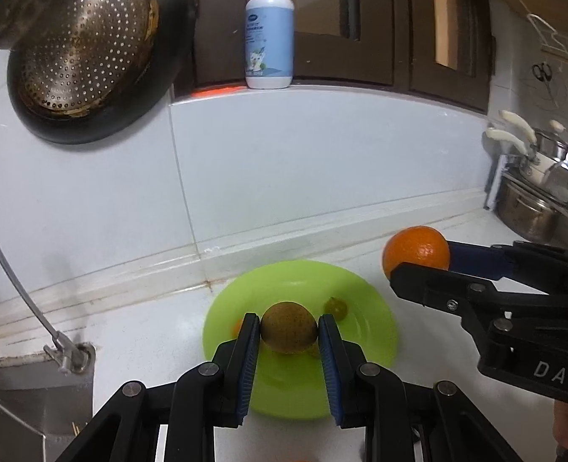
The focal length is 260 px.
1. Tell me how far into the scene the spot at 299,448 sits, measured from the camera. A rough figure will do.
167 mm.
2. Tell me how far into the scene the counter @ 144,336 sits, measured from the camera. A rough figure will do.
274 mm.
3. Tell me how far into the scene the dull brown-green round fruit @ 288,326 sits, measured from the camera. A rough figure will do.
108 mm.
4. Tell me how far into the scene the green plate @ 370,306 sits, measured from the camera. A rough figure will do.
290 mm.
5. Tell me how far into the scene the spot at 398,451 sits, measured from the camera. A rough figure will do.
40 mm.
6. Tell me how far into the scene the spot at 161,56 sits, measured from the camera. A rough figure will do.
184 mm.
